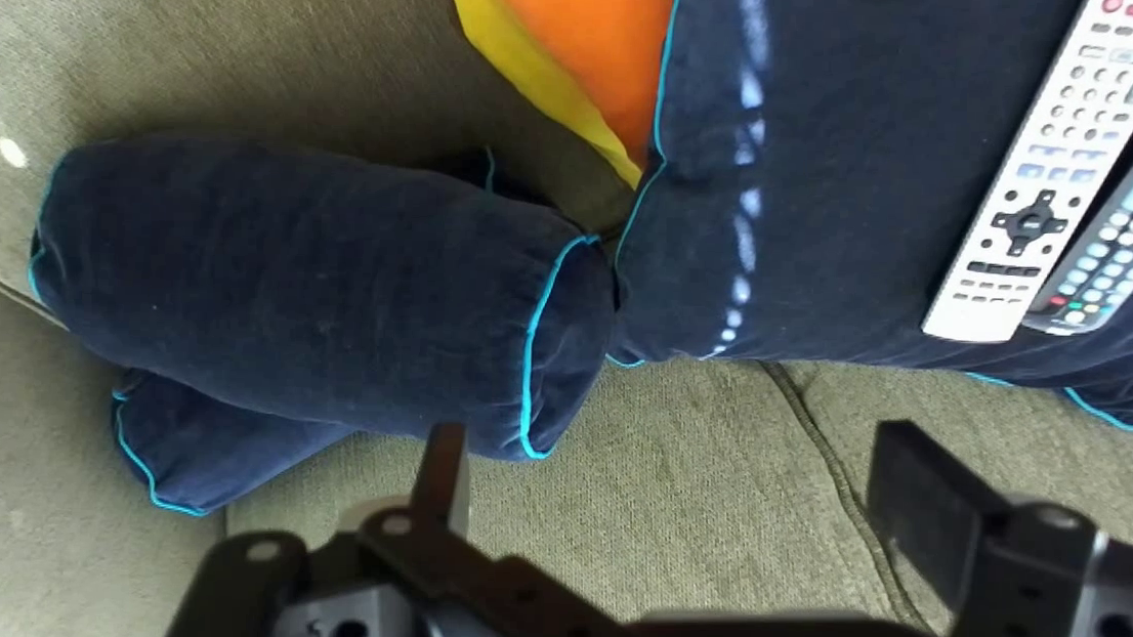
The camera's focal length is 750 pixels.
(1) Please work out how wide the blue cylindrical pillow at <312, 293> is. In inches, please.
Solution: 6.9 inches
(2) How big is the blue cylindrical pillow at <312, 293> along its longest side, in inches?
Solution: 16.0 inches
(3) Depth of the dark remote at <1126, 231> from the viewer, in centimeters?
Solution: 38.9 centimeters
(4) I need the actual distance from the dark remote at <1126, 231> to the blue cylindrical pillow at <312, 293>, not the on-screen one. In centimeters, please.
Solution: 44.7 centimeters
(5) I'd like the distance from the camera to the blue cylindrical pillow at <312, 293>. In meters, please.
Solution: 0.459 meters
